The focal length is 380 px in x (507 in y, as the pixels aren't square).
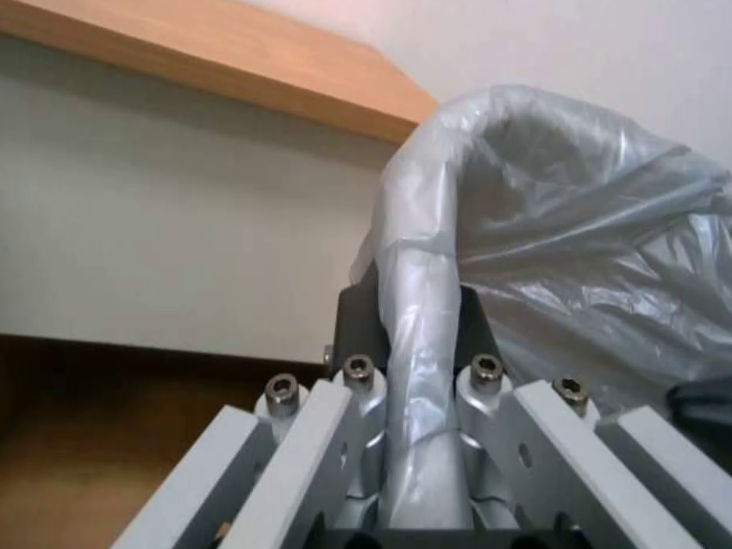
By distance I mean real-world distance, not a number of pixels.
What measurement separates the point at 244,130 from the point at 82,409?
0.416 m

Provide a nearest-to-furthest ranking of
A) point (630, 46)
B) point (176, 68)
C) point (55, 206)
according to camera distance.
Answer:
point (176, 68) → point (55, 206) → point (630, 46)

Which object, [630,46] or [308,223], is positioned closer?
[308,223]

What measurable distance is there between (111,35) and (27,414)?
435 mm

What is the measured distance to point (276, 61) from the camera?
237mm

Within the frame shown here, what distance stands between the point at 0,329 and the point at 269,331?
6.37 inches

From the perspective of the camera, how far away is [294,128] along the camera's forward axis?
0.710 ft

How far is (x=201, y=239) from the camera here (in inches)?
9.20

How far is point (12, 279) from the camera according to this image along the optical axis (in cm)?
22.0

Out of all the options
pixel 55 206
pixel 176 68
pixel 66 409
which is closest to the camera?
pixel 176 68

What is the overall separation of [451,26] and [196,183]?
17.49 inches

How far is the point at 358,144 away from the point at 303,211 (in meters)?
0.047

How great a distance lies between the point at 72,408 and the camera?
455mm

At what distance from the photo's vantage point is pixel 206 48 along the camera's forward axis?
20.3 centimetres

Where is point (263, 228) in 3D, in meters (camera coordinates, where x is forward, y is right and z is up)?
(0.240, -0.065, 0.022)

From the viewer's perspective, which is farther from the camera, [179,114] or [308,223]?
[308,223]

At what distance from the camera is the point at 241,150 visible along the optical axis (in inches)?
8.53

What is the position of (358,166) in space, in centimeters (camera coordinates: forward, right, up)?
(23.5, -0.5, 5.0)

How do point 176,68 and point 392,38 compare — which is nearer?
point 176,68

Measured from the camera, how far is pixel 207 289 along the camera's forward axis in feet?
0.815

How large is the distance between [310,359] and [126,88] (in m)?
0.175

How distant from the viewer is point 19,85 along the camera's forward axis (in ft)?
0.599

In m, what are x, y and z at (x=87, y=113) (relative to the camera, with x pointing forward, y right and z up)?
(0.193, -0.144, 0.062)
